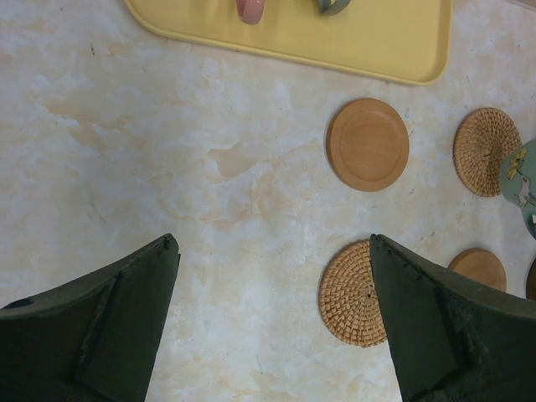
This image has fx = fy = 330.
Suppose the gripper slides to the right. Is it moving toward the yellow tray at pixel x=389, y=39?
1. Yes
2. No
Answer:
1
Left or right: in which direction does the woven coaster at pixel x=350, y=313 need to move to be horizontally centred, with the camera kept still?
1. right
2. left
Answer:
2
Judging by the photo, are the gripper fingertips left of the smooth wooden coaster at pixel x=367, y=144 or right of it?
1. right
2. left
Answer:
2
